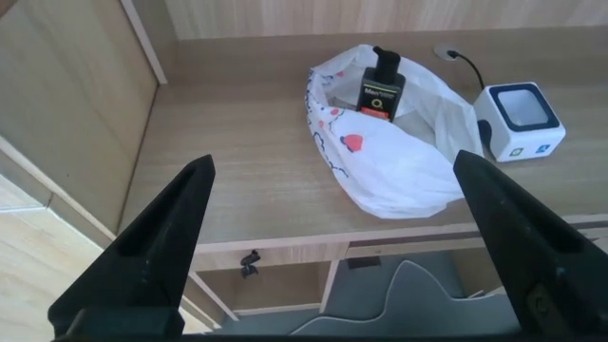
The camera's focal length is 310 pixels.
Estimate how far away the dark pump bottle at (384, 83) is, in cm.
45.0
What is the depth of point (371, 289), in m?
1.072
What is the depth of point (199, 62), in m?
0.619
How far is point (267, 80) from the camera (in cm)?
59.3
